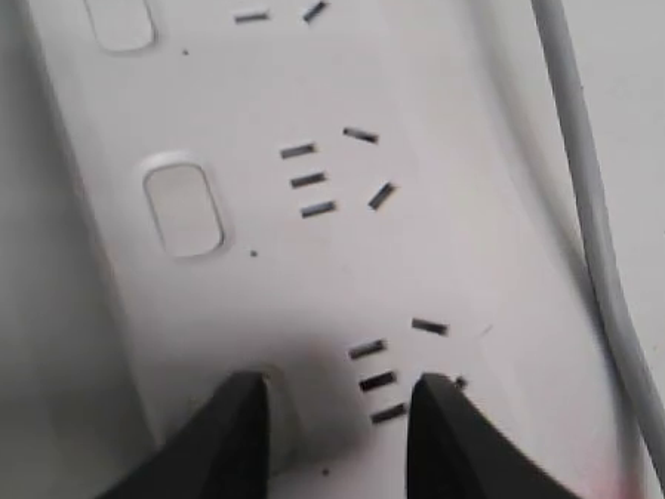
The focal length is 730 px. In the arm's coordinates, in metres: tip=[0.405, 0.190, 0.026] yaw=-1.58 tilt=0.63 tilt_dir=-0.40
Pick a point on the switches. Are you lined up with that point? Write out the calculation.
Switches: pixel (185, 205)
Where the gripper would land, going straight down: (314, 459)
Offset right in the picture ≈ -0.026 m
Offset up in the picture ≈ 0.046 m
Picture right, in the arm's axes = (cos(yaw), sin(yaw)) = (cos(-1.58), sin(-1.58)) = (-0.009, -1.000)
Picture up, in the arm's axes = (-sin(yaw), cos(yaw)) = (1.000, -0.009)
Move = offset right * picture right + offset up * picture up = -0.026 * (-0.009, -1.000) + 0.046 * (1.000, -0.009) = (0.046, 0.026) m
Goal = tip + move = (0.405, 0.190) + (0.046, 0.026) = (0.451, 0.216) m
Length of the move = sqrt(0.046^2 + 0.026^2) = 0.053 m
Lined up (within 0.02 m)? 0.053 >= 0.02, so no
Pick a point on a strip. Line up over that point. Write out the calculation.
Strip: pixel (304, 277)
Where the gripper would land, going straight down: (314, 459)
Offset right in the picture ≈ -0.002 m
Offset up in the picture ≈ 0.034 m
Picture right, in the arm's axes = (cos(yaw), sin(yaw)) = (cos(-1.58), sin(-1.58)) = (-0.009, -1.000)
Picture up, in the arm's axes = (-sin(yaw), cos(yaw)) = (1.000, -0.009)
Move = offset right * picture right + offset up * picture up = -0.002 * (-0.009, -1.000) + 0.034 * (1.000, -0.009) = (0.034, 0.002) m
Goal = tip + move = (0.405, 0.190) + (0.034, 0.002) = (0.439, 0.192) m
Length of the move = sqrt(0.034^2 + 0.002^2) = 0.034 m
Lined up before moving (within 0.02 m)? 0.034 >= 0.02, so no
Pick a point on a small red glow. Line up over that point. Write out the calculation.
Small red glow: pixel (621, 496)
Where the gripper would land, going straight down: (314, 459)
Offset right in the picture ≈ 0.089 m
Offset up in the picture ≈ -0.010 m
Picture right, in the arm's axes = (cos(yaw), sin(yaw)) = (cos(-1.58), sin(-1.58)) = (-0.009, -1.000)
Picture up, in the arm's axes = (-sin(yaw), cos(yaw)) = (1.000, -0.009)
Move = offset right * picture right + offset up * picture up = 0.089 * (-0.009, -1.000) + (-0.010) * (1.000, -0.009) = (-0.011, -0.089) m
Goal = tip + move = (0.405, 0.190) + (-0.011, -0.089) = (0.394, 0.101) m
Length of the move = sqrt((-0.011)^2 + (-0.089)^2) = 0.090 m
Lined up before moving (within 0.02 m)? 0.090 >= 0.02, so no
